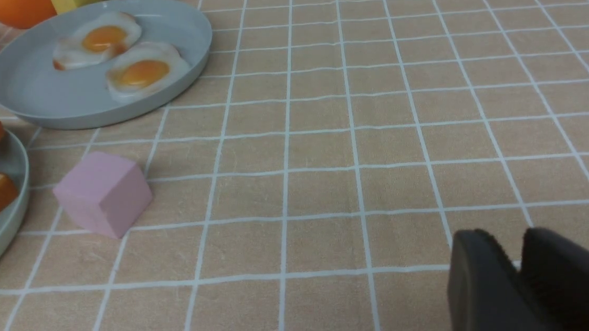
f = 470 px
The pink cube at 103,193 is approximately 0.047 metres in width.
